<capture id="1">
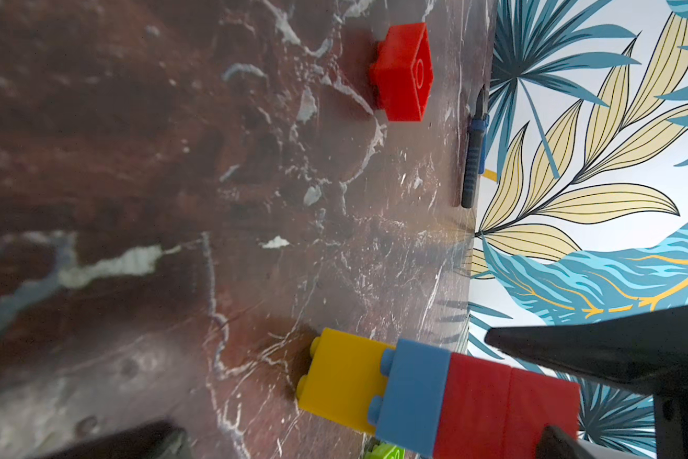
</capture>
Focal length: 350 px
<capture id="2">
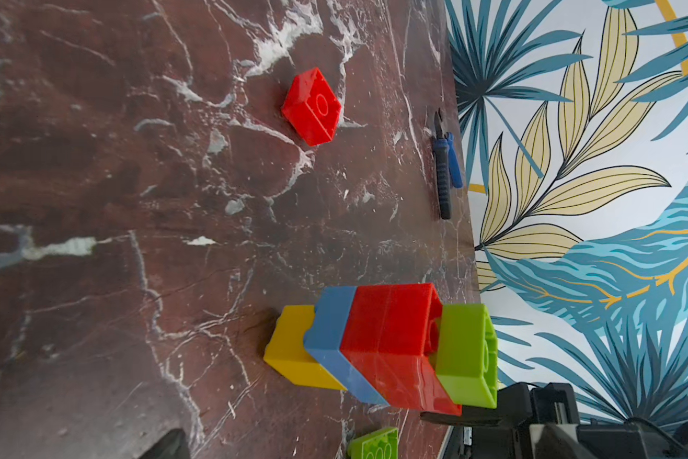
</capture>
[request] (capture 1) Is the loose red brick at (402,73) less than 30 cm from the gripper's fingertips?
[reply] Yes.
